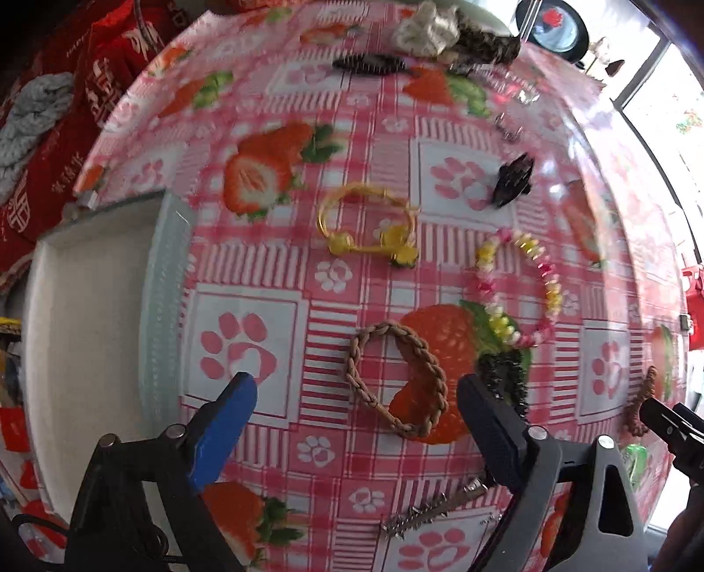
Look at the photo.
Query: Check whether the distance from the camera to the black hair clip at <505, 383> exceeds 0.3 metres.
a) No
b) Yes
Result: a
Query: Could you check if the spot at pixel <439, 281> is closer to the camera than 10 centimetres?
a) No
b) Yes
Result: a
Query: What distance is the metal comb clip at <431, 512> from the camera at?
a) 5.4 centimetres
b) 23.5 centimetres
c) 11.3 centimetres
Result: c
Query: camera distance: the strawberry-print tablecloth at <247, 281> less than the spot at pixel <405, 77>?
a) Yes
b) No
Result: a
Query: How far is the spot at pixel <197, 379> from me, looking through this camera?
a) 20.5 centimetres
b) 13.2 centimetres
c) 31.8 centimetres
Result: b
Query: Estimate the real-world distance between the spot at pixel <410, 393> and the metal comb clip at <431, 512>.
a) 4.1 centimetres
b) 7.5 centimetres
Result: b
